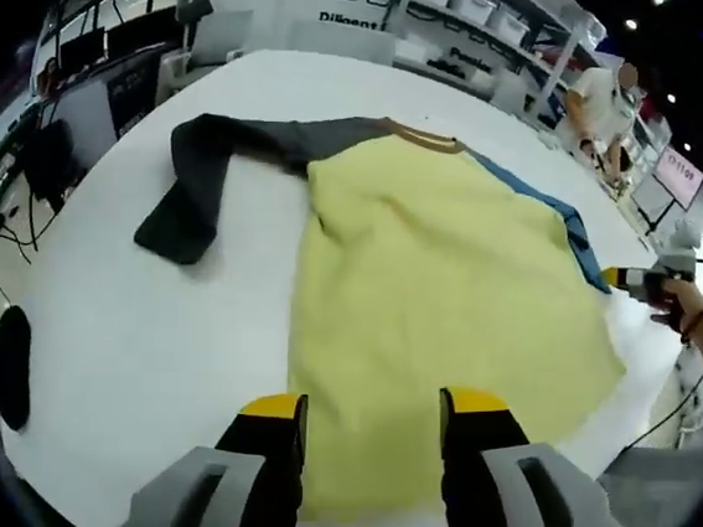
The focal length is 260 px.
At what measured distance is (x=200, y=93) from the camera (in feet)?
1.141

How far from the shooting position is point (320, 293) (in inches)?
6.40

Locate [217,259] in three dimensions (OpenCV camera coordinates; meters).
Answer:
(-0.091, -0.003, 0.163)

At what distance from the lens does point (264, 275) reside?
164mm

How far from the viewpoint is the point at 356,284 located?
171 millimetres

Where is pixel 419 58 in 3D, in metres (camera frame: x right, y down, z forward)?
(0.497, -1.583, 1.521)

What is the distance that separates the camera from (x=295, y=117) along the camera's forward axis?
1.033 feet

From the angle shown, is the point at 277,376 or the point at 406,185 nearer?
the point at 277,376

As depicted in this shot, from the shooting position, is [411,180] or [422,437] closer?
[422,437]

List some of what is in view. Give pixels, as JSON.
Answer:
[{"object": "white table", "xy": [122, 337]}]

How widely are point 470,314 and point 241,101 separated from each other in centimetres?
42.6

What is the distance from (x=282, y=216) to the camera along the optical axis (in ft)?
0.651

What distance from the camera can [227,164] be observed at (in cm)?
22.3

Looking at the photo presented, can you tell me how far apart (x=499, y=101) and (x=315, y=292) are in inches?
88.80

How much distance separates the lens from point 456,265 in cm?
20.2

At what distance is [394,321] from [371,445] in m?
0.077

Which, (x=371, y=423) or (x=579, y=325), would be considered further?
(x=579, y=325)

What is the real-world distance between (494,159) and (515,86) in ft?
6.776
